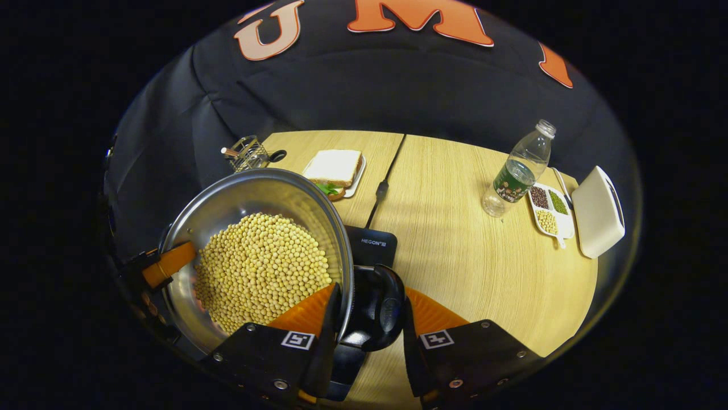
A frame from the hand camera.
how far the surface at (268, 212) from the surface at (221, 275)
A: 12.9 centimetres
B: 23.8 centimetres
A

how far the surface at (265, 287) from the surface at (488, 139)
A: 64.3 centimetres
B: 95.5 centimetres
A

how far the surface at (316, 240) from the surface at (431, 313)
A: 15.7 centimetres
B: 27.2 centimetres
A

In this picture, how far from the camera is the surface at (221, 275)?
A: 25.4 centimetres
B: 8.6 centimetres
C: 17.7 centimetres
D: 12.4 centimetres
C

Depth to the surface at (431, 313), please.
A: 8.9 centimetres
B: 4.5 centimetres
A

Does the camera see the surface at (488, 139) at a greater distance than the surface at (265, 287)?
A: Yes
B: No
A

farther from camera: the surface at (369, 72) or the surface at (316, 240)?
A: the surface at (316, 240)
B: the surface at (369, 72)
B

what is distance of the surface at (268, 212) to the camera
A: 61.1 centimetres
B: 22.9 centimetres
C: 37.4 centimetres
B

